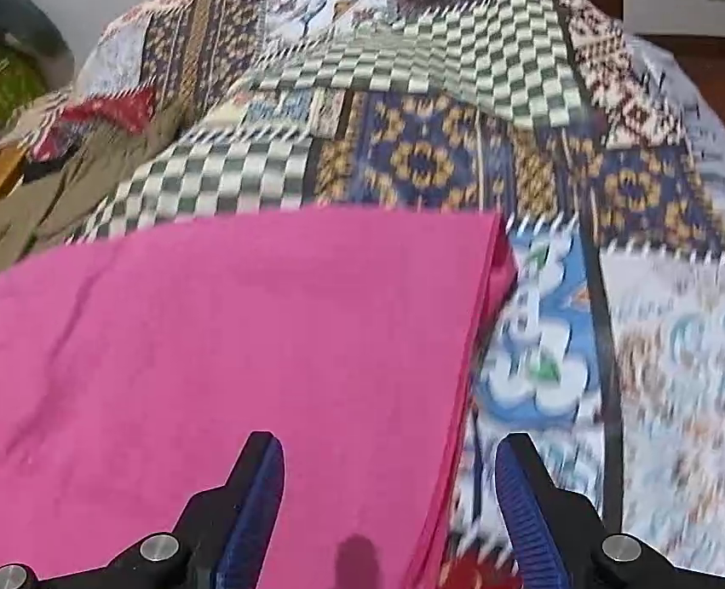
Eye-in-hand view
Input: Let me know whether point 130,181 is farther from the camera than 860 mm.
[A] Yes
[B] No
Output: B
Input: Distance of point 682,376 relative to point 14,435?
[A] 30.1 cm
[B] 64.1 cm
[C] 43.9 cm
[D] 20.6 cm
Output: A
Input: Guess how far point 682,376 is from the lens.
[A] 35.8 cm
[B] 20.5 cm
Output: B
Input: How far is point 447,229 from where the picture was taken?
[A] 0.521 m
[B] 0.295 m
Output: B
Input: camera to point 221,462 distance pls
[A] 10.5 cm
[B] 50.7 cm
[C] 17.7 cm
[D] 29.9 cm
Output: C
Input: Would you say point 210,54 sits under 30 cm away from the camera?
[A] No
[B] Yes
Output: A
